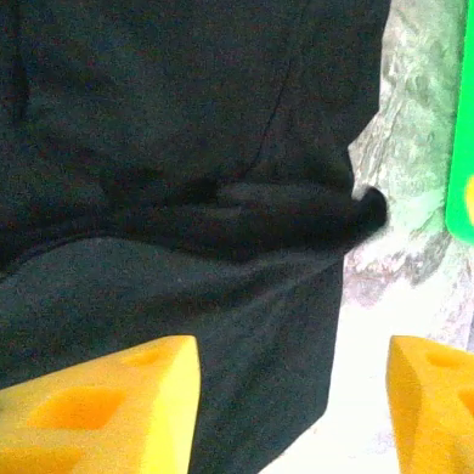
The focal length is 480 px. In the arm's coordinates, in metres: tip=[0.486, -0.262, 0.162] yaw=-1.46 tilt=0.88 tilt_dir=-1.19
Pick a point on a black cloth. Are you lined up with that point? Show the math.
Black cloth: pixel (158, 97)
Spot straight below the gripper: (23, 224)
Gap right in the image ≈ 0.061 m
Gap up in the image ≈ 0.044 m
Image right, in the arm's axes = (cos(yaw), sin(yaw)) = (cos(-1.46), sin(-1.46)) = (0.111, -0.994)
Image up, in the arm's axes = (-sin(yaw), cos(yaw)) = (0.994, 0.111)
Move = gap right × image right + gap up × image up = 0.061 × (0.111, -0.994) + 0.044 × (0.994, 0.111) = (0.051, -0.056) m
Target = tip + move = (0.486, -0.262) + (0.051, -0.056) = (0.537, -0.318) m
Distance to move = √(0.051² + (-0.056)²) = 0.076 m
Lined up (within 0.02 m)? 0.076 ≥ 0.02, so no
